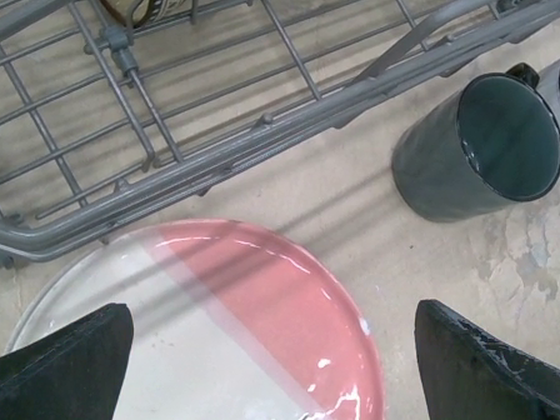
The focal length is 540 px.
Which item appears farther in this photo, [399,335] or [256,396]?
[399,335]

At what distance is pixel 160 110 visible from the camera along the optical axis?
1.193 ft

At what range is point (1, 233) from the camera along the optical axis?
6.89 inches

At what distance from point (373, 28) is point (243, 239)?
228 mm

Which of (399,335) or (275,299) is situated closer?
(275,299)

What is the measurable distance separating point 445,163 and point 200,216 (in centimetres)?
16.6

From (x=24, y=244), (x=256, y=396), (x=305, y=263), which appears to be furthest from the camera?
(x=305, y=263)

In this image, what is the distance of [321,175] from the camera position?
15.58 inches

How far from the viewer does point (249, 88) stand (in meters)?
0.39

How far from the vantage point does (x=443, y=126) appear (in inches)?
13.84

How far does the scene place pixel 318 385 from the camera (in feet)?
1.03

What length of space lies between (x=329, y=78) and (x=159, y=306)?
0.22 metres

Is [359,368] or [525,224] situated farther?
[525,224]

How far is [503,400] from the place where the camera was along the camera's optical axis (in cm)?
8.4

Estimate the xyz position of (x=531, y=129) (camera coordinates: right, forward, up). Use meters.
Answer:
(0.181, 0.378, 0.058)

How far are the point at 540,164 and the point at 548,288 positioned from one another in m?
0.13

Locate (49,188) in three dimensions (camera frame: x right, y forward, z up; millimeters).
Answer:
(-138, 327, 13)

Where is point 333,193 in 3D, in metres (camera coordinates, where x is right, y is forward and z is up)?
(0.039, 0.395, 0.012)

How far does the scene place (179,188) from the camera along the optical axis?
0.707 ft

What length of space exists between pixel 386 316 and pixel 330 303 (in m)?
0.07

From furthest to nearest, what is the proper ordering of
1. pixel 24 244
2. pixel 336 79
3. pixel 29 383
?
pixel 336 79
pixel 24 244
pixel 29 383

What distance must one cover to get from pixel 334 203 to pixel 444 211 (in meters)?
0.08

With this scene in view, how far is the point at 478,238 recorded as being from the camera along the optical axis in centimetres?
43.0
